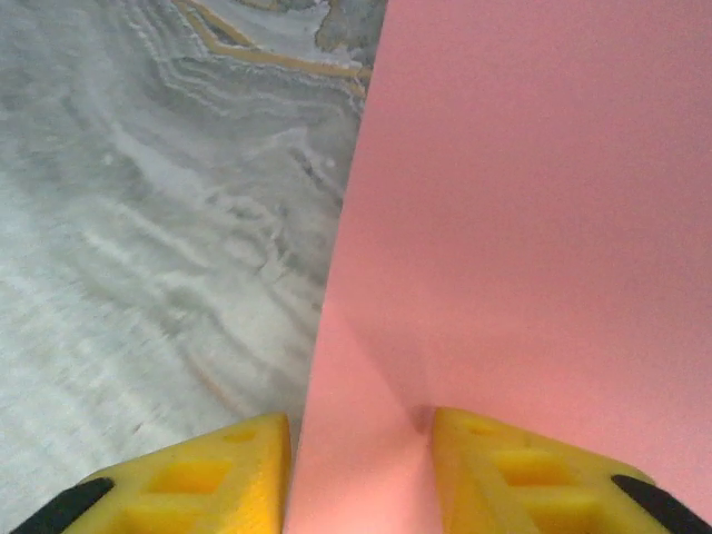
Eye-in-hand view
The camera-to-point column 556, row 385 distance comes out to 3.7 inches.
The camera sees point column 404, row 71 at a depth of 3.5 inches.
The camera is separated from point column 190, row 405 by 4.3 inches.
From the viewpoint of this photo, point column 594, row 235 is 3.5 inches away.
